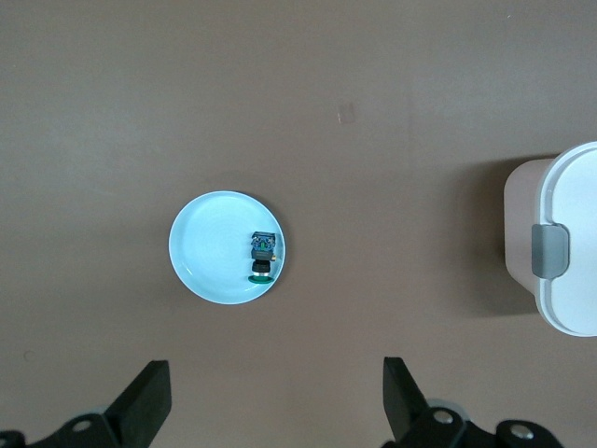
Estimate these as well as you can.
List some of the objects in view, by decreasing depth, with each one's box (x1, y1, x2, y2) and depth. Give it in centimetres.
- light blue plate: [169, 191, 285, 304], 57.8 cm
- small toy figure: [248, 231, 276, 284], 55.8 cm
- white plastic container: [505, 142, 597, 337], 40.4 cm

